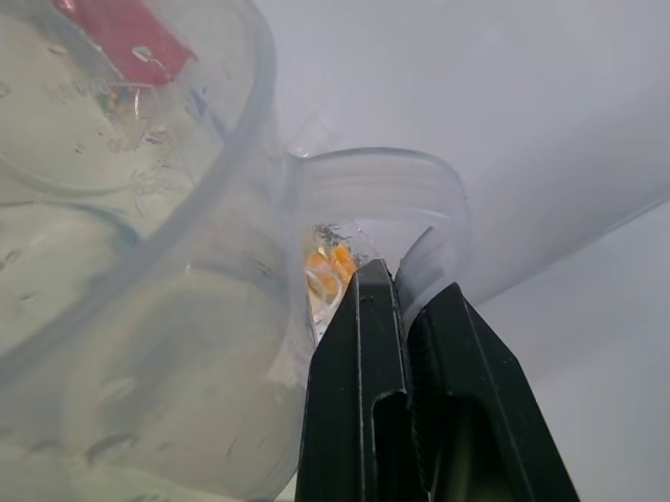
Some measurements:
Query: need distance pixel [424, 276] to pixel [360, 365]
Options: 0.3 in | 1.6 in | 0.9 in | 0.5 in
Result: 0.9 in
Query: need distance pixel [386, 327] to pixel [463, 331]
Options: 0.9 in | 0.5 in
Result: 0.5 in
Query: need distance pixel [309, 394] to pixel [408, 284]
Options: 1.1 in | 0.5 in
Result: 1.1 in
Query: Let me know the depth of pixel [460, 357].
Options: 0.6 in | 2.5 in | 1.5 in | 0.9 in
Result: 2.5 in
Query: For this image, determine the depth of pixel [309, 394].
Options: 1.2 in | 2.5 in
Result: 2.5 in
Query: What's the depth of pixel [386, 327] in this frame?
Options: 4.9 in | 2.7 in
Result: 2.7 in
